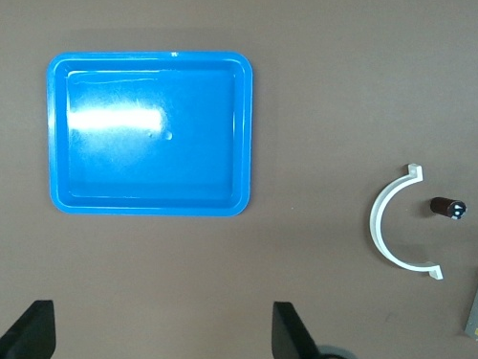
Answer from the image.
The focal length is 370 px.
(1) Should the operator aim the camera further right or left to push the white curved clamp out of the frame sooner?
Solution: left
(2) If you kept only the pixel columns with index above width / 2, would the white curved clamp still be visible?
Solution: yes
